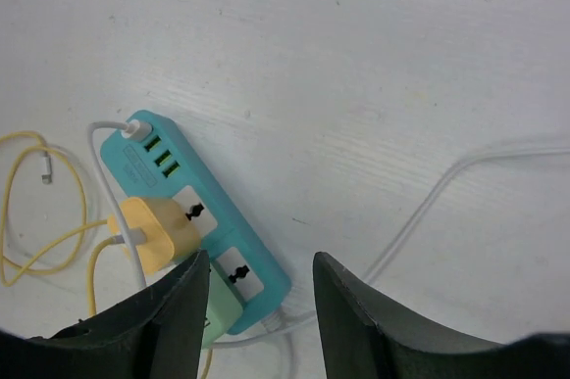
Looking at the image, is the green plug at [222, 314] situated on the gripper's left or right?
left
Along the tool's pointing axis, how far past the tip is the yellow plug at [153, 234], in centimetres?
around 4.4 centimetres
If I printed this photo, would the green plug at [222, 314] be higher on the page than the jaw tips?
no
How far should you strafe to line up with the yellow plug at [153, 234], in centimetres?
left by 5.9 centimetres
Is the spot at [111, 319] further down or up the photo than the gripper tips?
down
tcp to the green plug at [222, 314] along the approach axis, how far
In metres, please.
around 0.009 metres
